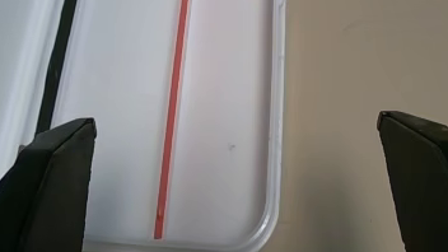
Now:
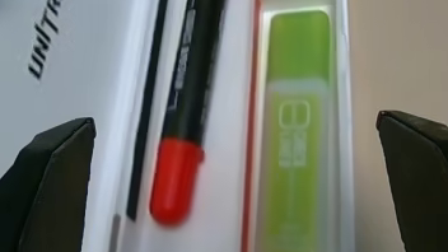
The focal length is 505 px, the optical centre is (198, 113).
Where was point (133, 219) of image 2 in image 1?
hidden
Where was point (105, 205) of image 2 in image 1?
[10, 134]
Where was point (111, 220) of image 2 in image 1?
[18, 150]
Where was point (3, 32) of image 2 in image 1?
out of view
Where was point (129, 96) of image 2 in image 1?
[45, 18]
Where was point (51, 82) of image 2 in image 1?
out of view
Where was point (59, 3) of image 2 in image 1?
out of view
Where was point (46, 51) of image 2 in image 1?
out of view
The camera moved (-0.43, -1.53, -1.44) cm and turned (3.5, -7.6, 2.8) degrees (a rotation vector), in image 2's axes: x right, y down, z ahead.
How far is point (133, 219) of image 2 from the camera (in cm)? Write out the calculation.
In image 1: hidden, so can't triangulate
Depth by eye ~ 20.2 cm
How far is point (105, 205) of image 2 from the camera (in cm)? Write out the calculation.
In image 1: (10, 134)
Lens distortion: small
With the camera's turn undone = (10, 134) rotated by (-3.5, 7.6, -2.8) degrees = (84, 171)
Shift in y = 171 - 205 = -34 px
Pixels from centre = 171 - 113 = 58 px
Depth = (focal length * move down - pixels from centre * move ahead) / shift = (505 * (-1.53) - 58 * (-1.44)) / (-34) = (-772.65 - (-83.52)) / (-34) = -689.13 / (-34) = 20.3 cm
